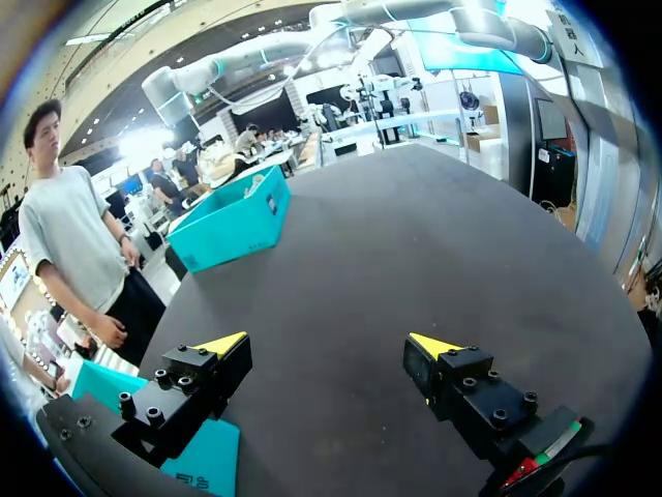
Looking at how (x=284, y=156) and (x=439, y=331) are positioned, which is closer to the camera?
(x=439, y=331)

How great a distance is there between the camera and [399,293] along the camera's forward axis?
0.301m

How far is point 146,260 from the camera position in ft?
13.024

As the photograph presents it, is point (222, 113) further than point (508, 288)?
Yes

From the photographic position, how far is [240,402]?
0.738 feet

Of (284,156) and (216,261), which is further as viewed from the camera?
(284,156)

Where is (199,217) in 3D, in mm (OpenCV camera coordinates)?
(-448, -124, 656)

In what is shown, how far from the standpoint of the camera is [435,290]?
0.922 ft

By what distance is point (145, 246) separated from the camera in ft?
13.093

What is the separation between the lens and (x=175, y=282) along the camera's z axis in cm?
241.8

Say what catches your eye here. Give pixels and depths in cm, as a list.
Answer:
- shoebox (233, 223): 48.0 cm

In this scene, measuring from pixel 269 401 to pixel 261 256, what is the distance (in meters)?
0.351

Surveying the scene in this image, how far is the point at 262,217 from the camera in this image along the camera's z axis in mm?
489

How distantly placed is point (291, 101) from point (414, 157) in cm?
642.1

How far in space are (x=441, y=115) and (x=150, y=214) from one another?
6.420m

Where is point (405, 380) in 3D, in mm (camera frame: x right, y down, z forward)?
(84, 138, 199)

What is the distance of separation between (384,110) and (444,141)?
5.524 ft

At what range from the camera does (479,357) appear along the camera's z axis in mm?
61
